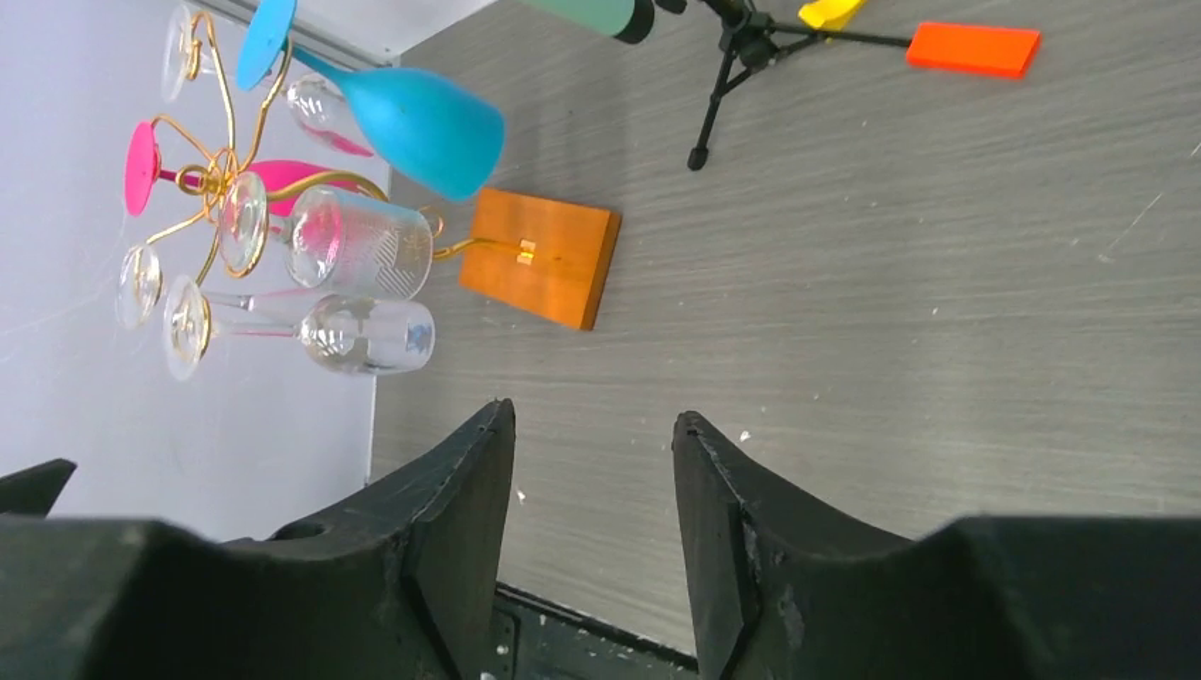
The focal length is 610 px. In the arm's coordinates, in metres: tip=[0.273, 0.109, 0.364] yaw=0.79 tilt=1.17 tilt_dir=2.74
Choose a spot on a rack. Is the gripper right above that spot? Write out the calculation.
Rack: pixel (213, 177)
Going straight down, the gripper lands at: (942, 424)
Gap right in the picture ≈ -0.377 m
Gap up in the picture ≈ 0.173 m
Picture right, in the arm's axes = (cos(yaw), sin(yaw)) = (cos(0.79), sin(0.79)) = (0.704, 0.710)
Picture up, in the arm's axes = (-sin(yaw), cos(yaw)) = (-0.710, 0.704)
Move = gap right * picture right + gap up * picture up = -0.377 * (0.704, 0.710) + 0.173 * (-0.710, 0.704) = (-0.388, -0.146) m
Goal = tip + move = (0.273, 0.109) + (-0.388, -0.146) = (-0.115, -0.037) m
Distance to move = sqrt((-0.388)^2 + (-0.146)^2) = 0.415 m
Lined up (within 0.02 m)? 0.415 >= 0.02, so no
